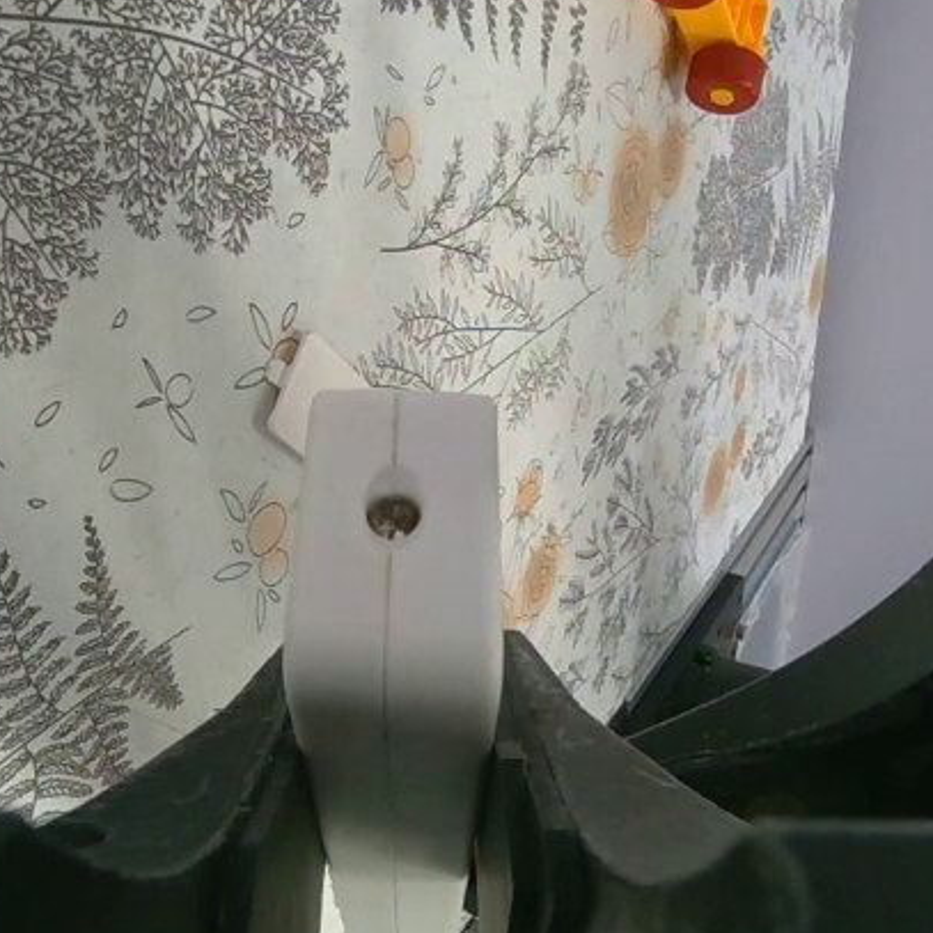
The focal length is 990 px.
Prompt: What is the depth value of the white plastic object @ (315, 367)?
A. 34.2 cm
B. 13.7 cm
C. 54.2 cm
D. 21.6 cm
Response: D.

